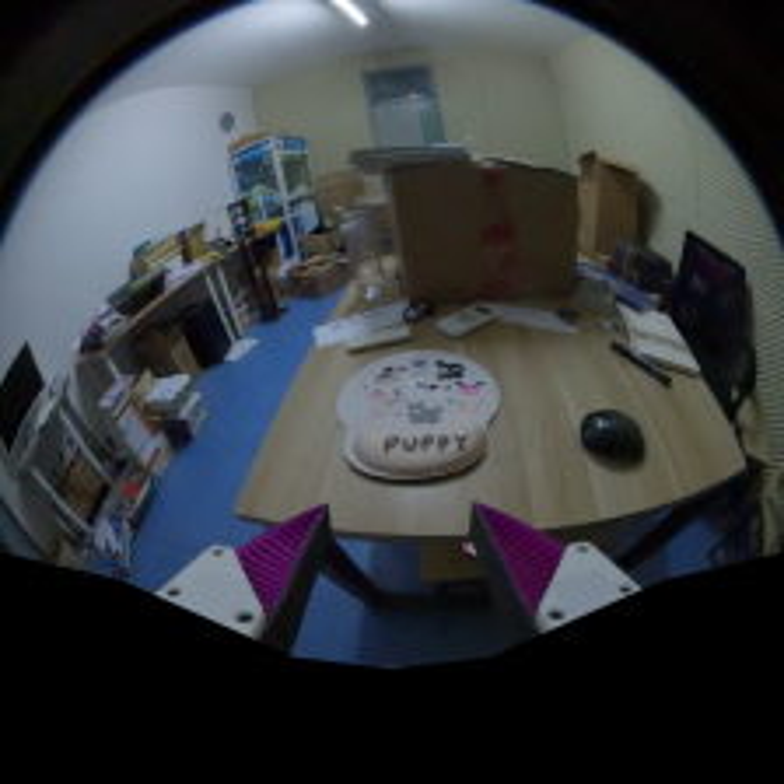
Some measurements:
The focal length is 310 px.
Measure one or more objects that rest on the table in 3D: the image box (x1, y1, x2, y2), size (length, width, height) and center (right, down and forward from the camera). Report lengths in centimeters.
black computer mouse: [581, 410, 644, 462], [9.9, 4.8, 3.6], [28.2, 5.5, 30.5] cm

